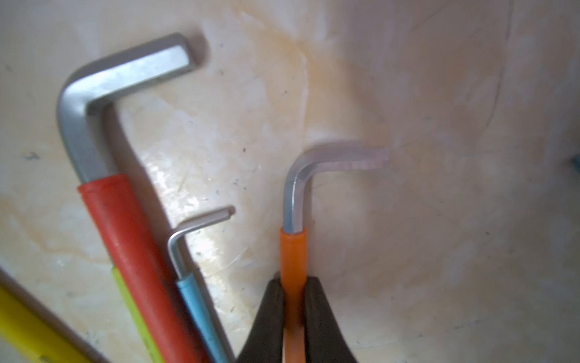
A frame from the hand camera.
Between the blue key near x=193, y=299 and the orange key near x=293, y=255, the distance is 1.9 in.
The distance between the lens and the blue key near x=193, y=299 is 3.5 in.
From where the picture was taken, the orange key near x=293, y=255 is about 3.2 in away.
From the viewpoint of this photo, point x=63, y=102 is 2.7 in away.
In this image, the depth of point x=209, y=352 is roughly 3.8 in.
